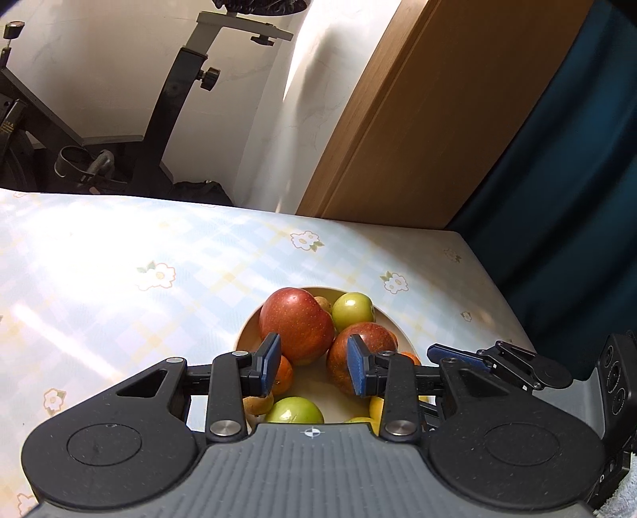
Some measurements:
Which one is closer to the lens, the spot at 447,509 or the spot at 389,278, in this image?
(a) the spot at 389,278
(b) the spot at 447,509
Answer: (b) the spot at 447,509
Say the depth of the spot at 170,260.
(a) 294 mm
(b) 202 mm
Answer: (a) 294 mm
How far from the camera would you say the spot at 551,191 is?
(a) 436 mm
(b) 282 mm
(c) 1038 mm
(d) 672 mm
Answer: (a) 436 mm
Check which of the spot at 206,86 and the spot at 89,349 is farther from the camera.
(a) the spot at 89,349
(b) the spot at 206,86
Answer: (b) the spot at 206,86
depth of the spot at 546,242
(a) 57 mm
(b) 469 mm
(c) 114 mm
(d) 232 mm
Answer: (b) 469 mm
